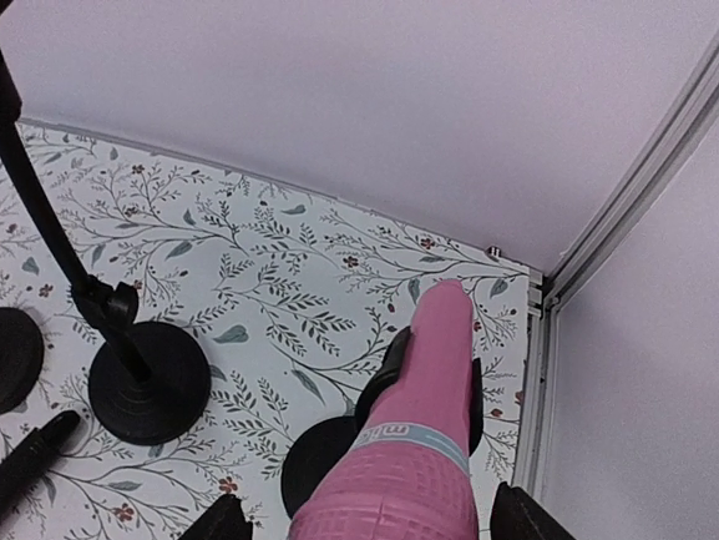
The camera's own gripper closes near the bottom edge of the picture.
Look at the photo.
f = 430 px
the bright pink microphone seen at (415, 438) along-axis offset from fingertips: 12 millimetres
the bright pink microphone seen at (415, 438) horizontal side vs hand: right
